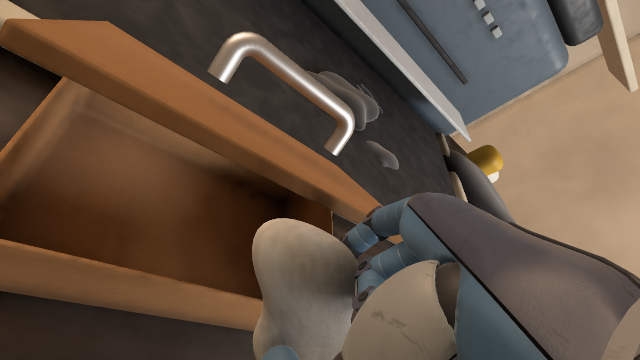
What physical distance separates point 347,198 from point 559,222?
2.862m

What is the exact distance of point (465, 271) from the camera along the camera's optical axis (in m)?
0.070

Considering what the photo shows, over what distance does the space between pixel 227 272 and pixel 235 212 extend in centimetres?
6.8

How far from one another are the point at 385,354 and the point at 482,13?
2.892 feet

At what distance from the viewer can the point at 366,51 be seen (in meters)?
0.812

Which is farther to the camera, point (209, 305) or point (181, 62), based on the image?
point (181, 62)

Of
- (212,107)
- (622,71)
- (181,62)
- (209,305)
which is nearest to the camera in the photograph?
(212,107)

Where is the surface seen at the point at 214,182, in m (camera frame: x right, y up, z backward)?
(-0.117, -0.003, -0.340)

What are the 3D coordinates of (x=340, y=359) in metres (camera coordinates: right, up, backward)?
(0.006, -0.052, -0.088)

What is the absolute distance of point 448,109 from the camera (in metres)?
0.826

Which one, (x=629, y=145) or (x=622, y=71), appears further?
(x=629, y=145)

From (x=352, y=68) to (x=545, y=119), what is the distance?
2.810 metres

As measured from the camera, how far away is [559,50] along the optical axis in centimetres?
82.3

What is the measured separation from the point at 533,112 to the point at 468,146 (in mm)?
631

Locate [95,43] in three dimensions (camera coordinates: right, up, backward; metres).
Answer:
(-0.096, 0.058, -0.130)

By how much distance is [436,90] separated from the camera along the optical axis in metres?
0.826

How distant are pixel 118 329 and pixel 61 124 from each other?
17.2 cm

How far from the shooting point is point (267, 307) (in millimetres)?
123

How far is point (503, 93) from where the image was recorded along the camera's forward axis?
3.032 ft

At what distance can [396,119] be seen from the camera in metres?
0.826

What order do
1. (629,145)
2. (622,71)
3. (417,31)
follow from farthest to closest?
(629,145) > (622,71) > (417,31)

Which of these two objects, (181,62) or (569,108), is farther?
(569,108)

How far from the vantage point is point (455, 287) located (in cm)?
7.1
